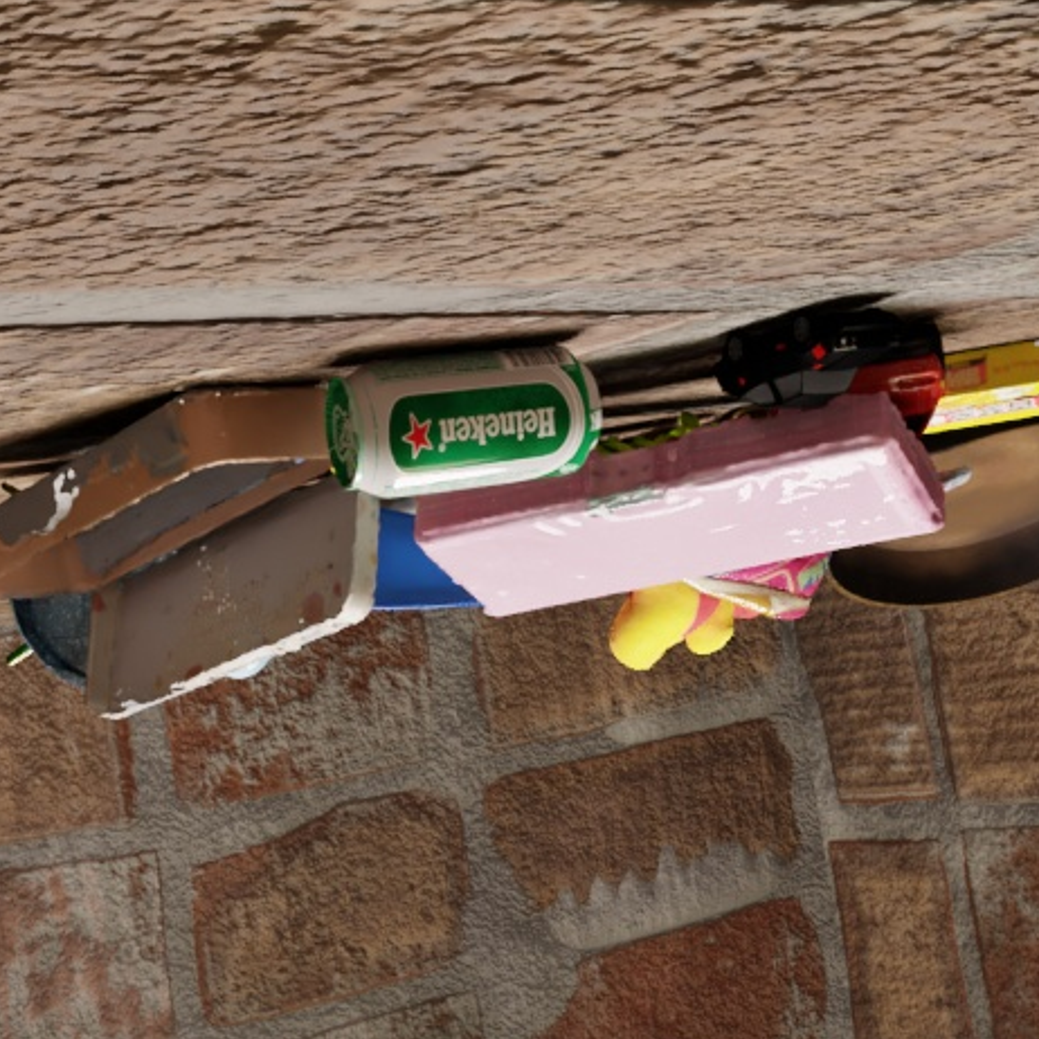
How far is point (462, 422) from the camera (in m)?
0.776
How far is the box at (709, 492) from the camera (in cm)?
97.6
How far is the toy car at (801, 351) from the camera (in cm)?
85.7
